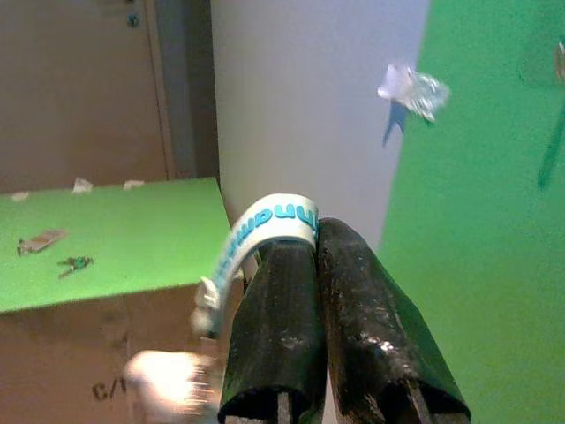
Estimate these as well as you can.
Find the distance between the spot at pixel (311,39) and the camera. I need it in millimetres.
about 355 mm
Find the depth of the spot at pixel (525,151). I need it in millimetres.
about 164 mm
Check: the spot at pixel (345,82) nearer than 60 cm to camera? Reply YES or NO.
YES
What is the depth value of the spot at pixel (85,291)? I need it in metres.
about 0.576 m
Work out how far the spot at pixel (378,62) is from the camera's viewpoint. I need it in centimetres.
about 25.8 cm
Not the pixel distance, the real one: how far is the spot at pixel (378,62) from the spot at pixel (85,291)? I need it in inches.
about 22.0 in
